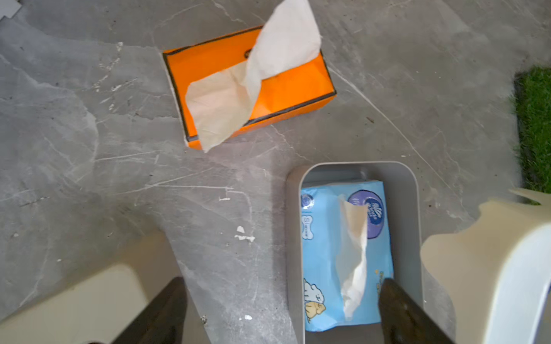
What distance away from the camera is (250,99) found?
0.606 ft

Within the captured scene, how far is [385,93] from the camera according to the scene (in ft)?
1.123

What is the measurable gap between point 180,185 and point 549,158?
1.641 ft

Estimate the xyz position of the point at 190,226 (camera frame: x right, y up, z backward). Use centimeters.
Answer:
(-9.9, -5.8, -30.9)

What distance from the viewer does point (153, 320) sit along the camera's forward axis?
0.260 ft

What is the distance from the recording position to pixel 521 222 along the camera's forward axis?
13.1cm

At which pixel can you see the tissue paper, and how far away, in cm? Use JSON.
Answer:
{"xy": [320, 263], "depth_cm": 26.4}

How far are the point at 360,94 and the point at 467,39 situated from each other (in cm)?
19.0

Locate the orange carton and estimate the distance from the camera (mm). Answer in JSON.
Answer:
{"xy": [300, 94], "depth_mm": 245}

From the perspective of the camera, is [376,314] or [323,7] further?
[323,7]

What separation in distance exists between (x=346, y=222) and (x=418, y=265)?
8.1cm

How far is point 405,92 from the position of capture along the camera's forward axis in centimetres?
34.6

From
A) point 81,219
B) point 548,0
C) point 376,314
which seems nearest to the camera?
point 376,314

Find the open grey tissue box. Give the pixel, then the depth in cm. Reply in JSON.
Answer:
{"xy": [406, 210], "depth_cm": 27.1}

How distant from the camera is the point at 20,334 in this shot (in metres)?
0.205

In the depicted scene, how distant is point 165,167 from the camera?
305 mm

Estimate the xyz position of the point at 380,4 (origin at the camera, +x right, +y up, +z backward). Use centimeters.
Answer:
(14.7, 21.9, -34.1)

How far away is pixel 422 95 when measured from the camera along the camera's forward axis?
350 mm

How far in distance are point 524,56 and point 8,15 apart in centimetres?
68.0
